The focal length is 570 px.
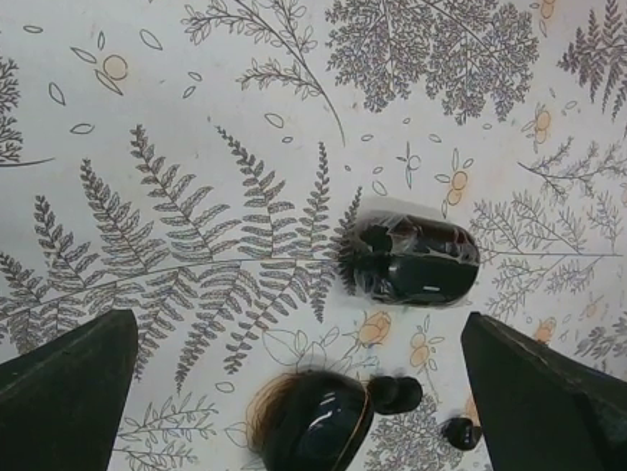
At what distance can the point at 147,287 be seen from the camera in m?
0.200

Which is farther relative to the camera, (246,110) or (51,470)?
(246,110)

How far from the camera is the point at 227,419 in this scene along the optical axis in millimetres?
236

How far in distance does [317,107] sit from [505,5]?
0.106 m

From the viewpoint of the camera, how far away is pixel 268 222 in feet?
0.721

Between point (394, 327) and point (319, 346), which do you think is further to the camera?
point (394, 327)

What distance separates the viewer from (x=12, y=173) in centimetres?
16.7

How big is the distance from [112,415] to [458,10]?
0.675 ft

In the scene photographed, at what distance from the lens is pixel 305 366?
251 millimetres

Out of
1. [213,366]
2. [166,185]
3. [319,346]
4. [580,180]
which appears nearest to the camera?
[166,185]

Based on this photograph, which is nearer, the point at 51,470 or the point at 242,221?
the point at 51,470

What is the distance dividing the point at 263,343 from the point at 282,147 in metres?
0.081

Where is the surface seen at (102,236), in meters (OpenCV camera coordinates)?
(-0.070, 0.001, 0.187)

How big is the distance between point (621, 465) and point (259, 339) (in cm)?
17.0

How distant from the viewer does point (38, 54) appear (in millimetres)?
162

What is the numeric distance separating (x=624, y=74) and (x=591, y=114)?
32 mm

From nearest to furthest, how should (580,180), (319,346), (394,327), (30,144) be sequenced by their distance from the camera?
(30,144), (319,346), (394,327), (580,180)

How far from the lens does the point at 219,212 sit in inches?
8.16

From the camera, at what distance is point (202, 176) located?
7.86 inches

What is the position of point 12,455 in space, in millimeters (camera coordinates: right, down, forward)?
(-48, 35, 86)

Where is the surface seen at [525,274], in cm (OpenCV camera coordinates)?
(12.0, 2.2, 32.0)

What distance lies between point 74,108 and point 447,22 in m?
0.154

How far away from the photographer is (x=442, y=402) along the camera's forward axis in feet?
1.026
